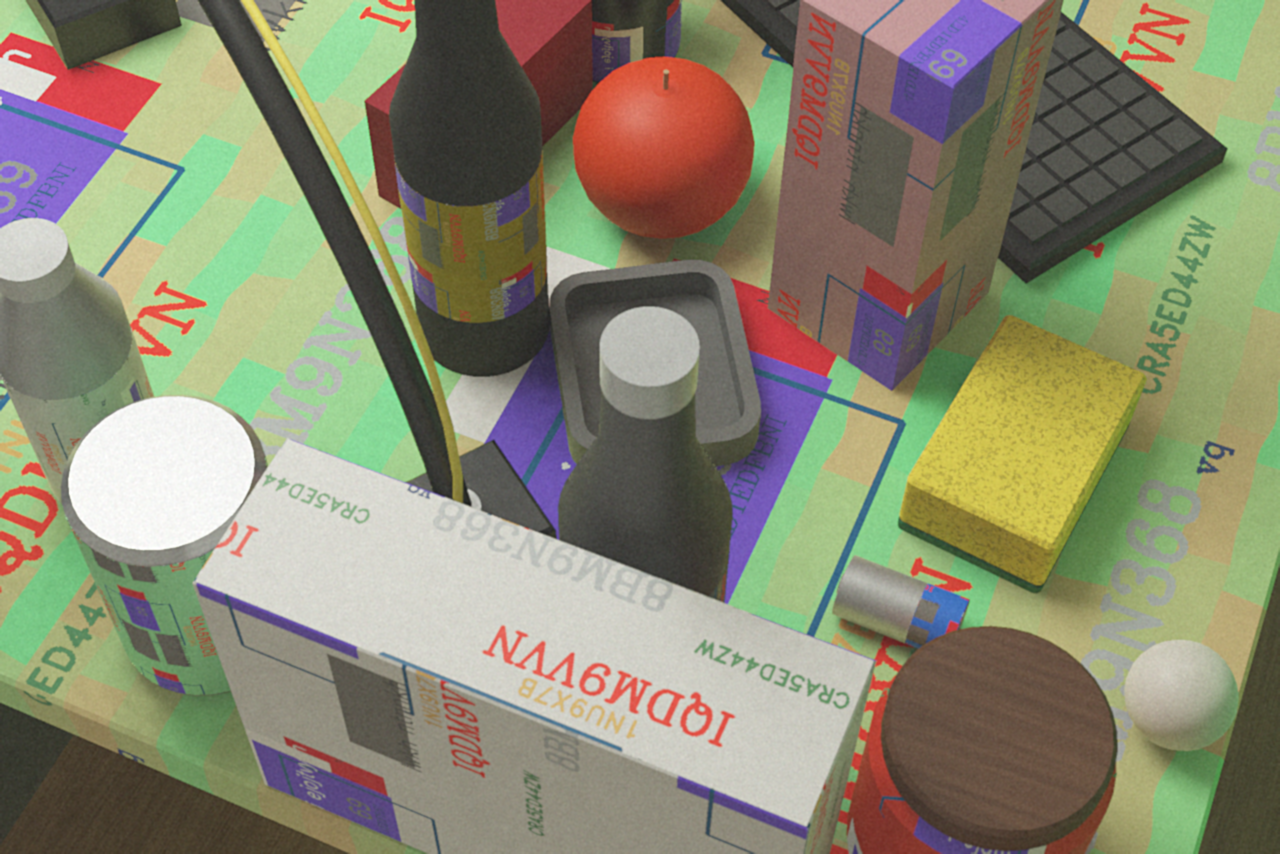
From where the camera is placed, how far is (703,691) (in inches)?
23.35

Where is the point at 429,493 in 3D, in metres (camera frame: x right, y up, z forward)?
(-0.070, -0.022, 0.633)

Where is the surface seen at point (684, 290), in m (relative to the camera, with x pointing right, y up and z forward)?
(0.020, 0.063, 0.876)

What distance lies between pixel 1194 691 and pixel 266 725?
0.346 m

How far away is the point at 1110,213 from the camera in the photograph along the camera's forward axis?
35.25 inches

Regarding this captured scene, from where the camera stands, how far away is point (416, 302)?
0.839 meters

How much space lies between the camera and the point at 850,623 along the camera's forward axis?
0.786 metres

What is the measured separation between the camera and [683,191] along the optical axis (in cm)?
84.9

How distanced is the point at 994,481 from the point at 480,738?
0.877 ft

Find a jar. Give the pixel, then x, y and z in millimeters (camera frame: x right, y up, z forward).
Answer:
(985, 751), at (116, -109, 643)

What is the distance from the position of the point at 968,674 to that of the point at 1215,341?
287 millimetres

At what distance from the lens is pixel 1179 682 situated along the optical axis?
72.6cm

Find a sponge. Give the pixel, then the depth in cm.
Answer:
(1020, 453), 78.8 cm

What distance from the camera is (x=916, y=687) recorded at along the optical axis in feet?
2.153

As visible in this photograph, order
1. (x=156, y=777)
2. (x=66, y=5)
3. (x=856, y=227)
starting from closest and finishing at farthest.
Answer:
1. (x=856, y=227)
2. (x=66, y=5)
3. (x=156, y=777)

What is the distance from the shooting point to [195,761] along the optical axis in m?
0.749

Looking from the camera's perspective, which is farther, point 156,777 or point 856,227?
point 156,777

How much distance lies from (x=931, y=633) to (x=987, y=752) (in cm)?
12.1

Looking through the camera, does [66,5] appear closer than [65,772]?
Yes
